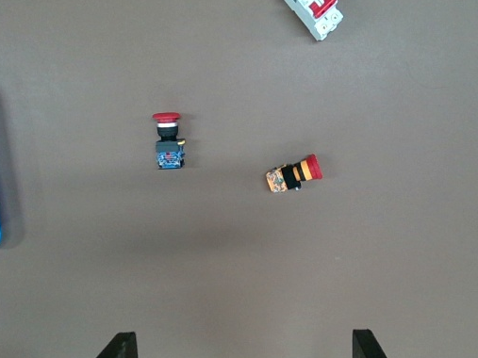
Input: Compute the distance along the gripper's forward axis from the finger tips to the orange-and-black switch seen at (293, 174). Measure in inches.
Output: 14
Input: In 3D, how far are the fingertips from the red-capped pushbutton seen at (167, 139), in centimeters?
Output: 41
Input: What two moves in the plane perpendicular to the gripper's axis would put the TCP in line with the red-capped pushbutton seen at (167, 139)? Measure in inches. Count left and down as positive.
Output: 5, -4
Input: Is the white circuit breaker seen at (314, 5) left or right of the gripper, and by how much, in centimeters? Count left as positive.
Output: -7
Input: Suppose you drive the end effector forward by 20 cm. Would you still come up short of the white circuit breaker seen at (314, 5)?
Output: Yes.
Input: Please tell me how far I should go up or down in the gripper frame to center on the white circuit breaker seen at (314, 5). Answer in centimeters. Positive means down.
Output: -26
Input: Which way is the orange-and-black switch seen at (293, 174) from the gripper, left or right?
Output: right
